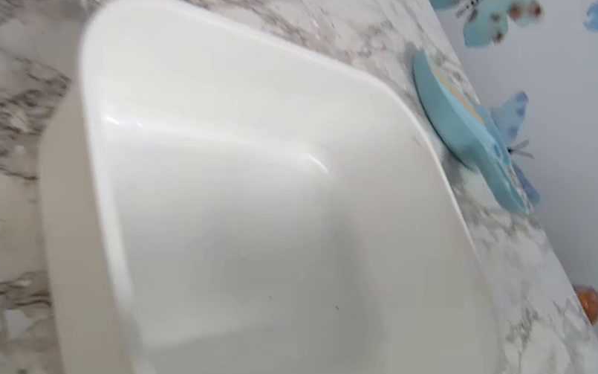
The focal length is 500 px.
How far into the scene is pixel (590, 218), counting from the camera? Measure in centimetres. Approx. 73.1 centimetres.
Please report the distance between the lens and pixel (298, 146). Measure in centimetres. Approx. 32.0 centimetres.
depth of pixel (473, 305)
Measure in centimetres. Approx. 29.2 centimetres.
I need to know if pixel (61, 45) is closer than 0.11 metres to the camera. No.
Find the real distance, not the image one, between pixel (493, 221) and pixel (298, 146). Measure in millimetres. Approx. 328 millimetres.
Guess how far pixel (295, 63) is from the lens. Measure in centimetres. Approx. 24.6 centimetres.
